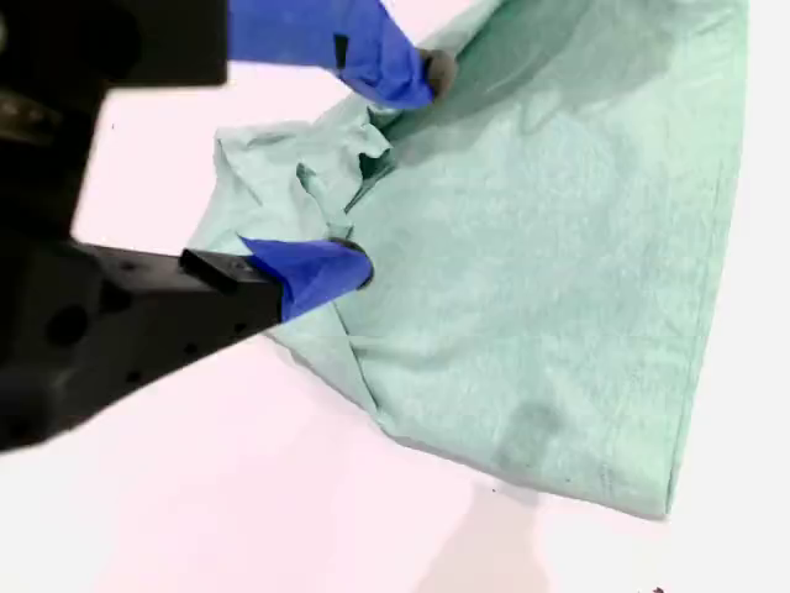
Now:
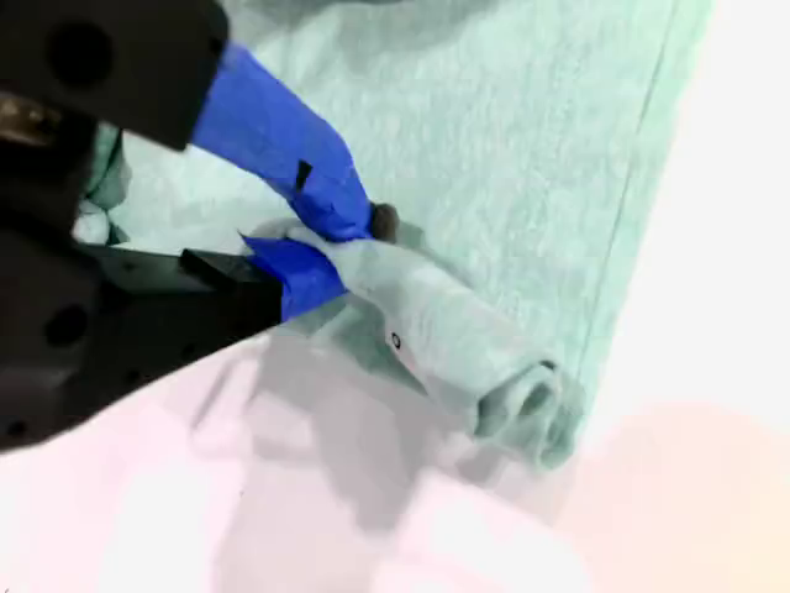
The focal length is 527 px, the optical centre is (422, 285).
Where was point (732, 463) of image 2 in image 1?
out of view
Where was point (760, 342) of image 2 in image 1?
out of view
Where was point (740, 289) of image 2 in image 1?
out of view
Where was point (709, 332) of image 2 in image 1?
out of view
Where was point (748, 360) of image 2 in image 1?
out of view
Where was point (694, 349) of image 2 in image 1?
out of view
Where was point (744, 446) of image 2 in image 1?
out of view
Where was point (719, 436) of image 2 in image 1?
out of view
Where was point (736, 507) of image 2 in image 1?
out of view
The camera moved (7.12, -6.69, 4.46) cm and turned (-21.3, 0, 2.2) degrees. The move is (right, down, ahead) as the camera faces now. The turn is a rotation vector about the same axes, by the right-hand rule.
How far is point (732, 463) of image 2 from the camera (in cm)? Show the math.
In image 1: out of view, so can't triangulate
Estimated depth ≈ 8.7 cm
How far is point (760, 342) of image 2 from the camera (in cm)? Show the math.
In image 1: out of view, so can't triangulate
Estimated depth ≈ 8.5 cm
